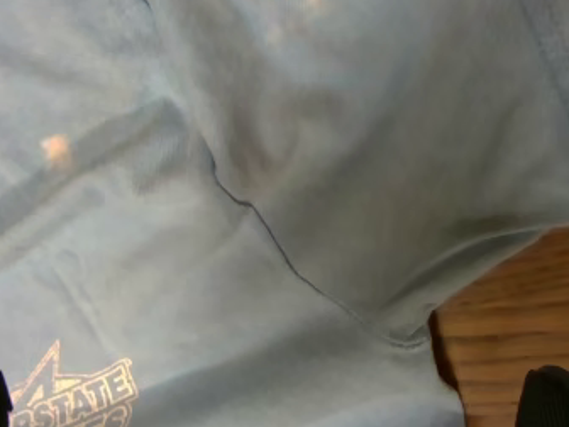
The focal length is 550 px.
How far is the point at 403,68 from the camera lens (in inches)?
6.55

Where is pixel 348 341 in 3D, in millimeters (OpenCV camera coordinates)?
(23, 46, 202)

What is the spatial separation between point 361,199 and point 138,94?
8.5 centimetres

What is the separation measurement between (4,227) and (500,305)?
190mm

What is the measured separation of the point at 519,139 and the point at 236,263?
103mm

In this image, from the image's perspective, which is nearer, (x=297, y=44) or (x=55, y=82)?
(x=297, y=44)

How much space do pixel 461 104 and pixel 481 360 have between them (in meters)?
0.089

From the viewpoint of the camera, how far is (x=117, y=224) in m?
0.207

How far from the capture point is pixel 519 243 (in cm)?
17.7

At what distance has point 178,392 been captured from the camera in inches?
8.93

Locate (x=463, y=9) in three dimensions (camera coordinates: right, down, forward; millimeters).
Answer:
(51, -59, 157)

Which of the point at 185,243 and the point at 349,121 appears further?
the point at 185,243

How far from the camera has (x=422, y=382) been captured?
0.200m

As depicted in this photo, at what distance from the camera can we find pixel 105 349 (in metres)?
0.228

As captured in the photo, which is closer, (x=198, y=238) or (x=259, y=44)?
(x=259, y=44)

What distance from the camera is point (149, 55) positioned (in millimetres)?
182

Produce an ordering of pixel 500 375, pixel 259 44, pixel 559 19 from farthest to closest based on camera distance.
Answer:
1. pixel 500 375
2. pixel 259 44
3. pixel 559 19

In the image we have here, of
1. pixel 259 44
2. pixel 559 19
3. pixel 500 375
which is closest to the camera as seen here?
pixel 559 19

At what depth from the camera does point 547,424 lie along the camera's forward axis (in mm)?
90

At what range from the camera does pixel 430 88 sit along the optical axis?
0.167 meters

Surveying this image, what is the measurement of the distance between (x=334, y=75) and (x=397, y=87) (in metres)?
0.020

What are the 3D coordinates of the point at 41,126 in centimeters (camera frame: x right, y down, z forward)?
(-9.1, -3.3, 20.1)

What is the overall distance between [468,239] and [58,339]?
0.559ft
